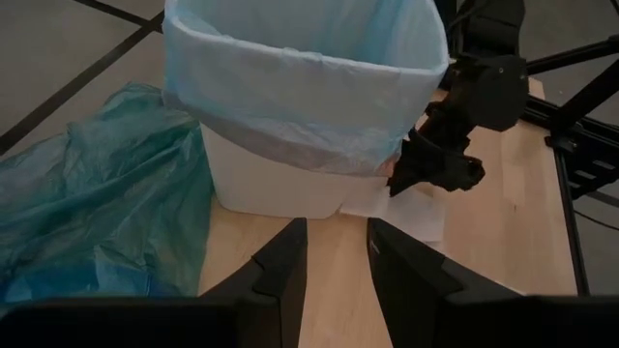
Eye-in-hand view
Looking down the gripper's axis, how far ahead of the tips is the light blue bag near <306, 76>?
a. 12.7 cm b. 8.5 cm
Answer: a.
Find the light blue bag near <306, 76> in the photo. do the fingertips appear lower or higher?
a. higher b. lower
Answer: b.
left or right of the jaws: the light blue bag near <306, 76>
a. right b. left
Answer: b.
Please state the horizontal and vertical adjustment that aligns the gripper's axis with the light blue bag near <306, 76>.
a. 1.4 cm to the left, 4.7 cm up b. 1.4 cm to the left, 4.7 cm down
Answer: a.
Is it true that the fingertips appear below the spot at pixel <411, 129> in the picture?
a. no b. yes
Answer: b.
